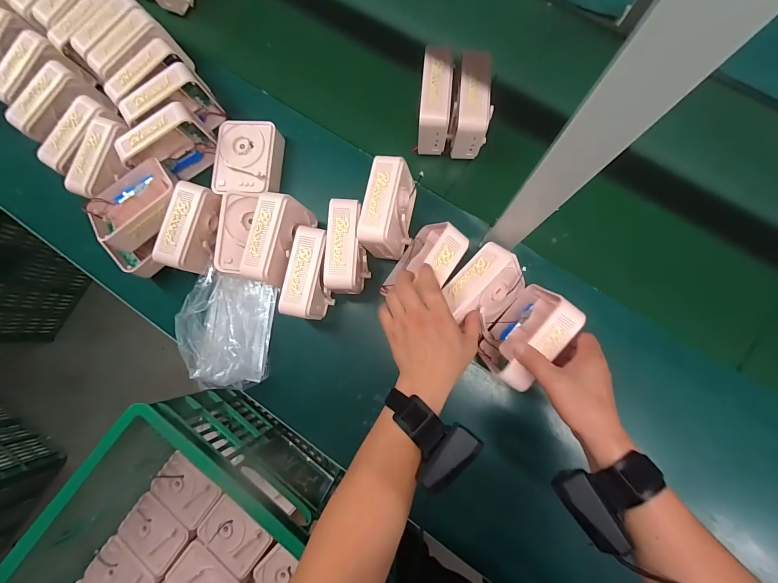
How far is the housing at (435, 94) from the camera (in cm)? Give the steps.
Edge pixels: (439, 46), (432, 155)
Actual size ~ 16.9 cm
Size in the image = sqrt((439 - 432)**2 + (155 - 46)**2) = 109 px
Focal length ~ 330 px
Distance from the camera = focal length * actual size / size in the image = 330 * 16.9 / 109 = 51.2 cm
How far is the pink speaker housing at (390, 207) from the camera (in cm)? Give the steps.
Edge pixels: (394, 156), (382, 258)
Actual size ~ 15.0 cm
Size in the image = sqrt((394 - 382)**2 + (258 - 156)**2) = 103 px
Distance from the camera = focal length * actual size / size in the image = 330 * 15.0 / 103 = 48.1 cm
